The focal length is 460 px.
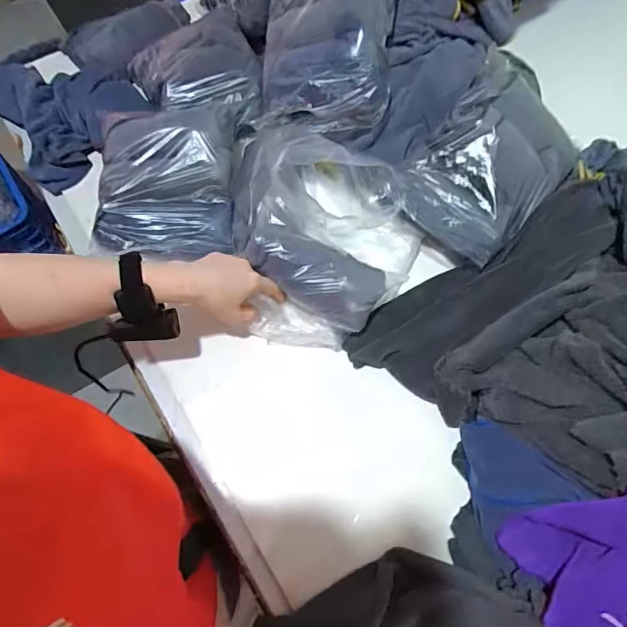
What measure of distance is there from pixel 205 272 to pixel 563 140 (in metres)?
0.501

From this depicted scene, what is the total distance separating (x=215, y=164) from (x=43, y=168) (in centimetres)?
27.8

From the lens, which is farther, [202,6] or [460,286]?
[202,6]

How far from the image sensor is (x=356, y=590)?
0.474 meters

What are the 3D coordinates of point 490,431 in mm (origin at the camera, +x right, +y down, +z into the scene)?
(196, 130, 509)

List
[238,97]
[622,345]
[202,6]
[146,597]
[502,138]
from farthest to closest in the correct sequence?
[202,6], [238,97], [502,138], [622,345], [146,597]

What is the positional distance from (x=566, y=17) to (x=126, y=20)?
0.783 meters

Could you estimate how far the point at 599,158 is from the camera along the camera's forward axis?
2.161 ft

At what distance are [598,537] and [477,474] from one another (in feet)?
0.435

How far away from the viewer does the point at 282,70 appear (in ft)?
2.040

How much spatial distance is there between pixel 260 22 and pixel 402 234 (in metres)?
0.388

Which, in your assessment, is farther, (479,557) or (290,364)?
(290,364)

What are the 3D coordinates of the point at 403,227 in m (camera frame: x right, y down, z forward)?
(0.122, -0.117, 0.626)

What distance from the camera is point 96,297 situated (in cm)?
44.1

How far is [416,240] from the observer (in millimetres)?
640

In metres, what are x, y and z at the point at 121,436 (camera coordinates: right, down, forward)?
(-0.151, 0.097, 0.362)

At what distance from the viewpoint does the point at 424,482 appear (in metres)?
0.544

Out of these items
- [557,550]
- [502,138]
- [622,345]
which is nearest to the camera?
[557,550]

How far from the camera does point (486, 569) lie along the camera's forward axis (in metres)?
0.482

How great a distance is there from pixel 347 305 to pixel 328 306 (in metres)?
0.023

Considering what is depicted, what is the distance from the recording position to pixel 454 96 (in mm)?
614

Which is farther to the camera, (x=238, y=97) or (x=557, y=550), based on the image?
(x=238, y=97)

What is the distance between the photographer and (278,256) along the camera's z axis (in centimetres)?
54.9
